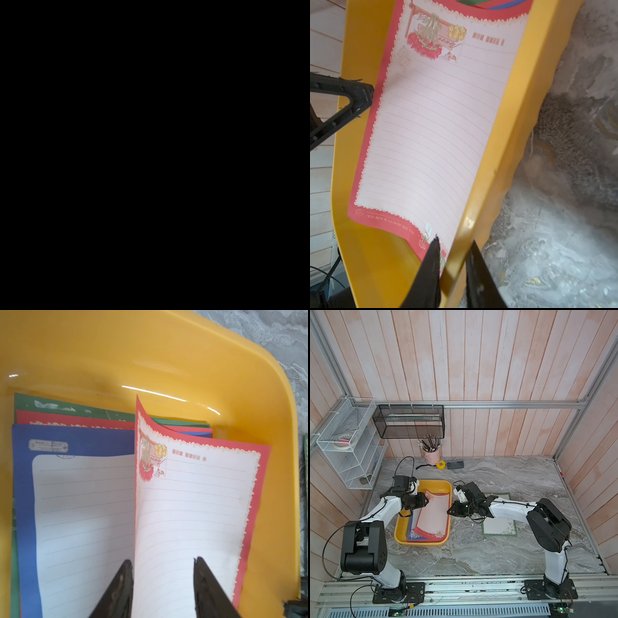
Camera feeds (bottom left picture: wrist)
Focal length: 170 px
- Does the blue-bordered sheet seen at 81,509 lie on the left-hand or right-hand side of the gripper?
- Should be left.
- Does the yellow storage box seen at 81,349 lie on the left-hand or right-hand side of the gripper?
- Should be left.
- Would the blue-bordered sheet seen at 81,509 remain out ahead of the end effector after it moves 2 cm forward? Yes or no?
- yes
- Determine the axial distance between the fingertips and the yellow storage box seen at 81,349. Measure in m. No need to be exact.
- Close to 0.08 m.
